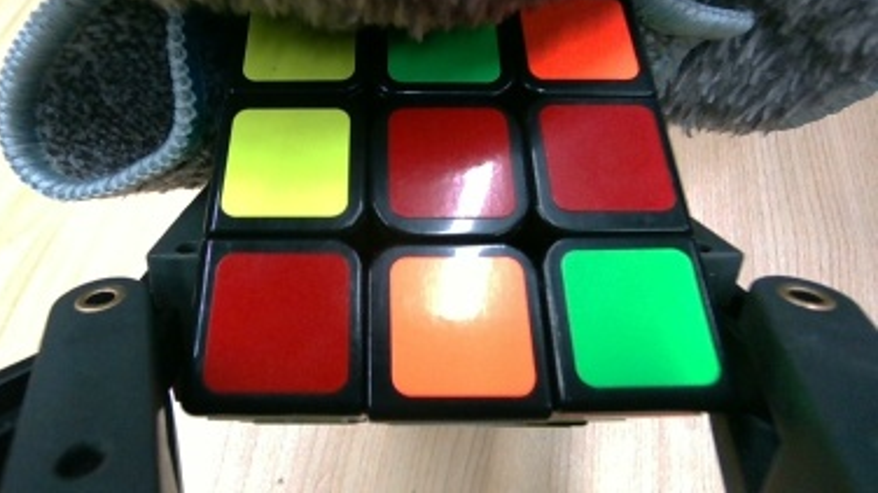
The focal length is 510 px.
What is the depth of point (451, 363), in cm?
6.7
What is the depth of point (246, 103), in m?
0.084
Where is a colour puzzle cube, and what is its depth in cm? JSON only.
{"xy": [454, 248], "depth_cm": 7.3}
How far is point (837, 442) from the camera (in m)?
0.049
